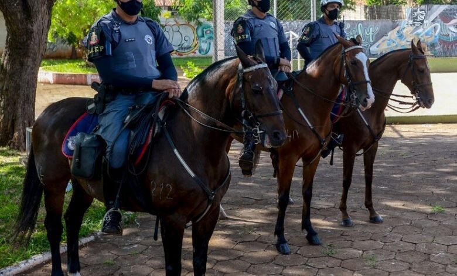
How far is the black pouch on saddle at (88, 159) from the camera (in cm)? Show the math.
Edge pixels: (87, 133), (87, 179)
True size ≈ 36.0 cm
Size in the image = 179 − 133 = 46 px
Focal length ≈ 560 px
Distance from the camera = focal length × true size ÷ size in the image = 560 × 36.0 ÷ 46 = 438.3 cm
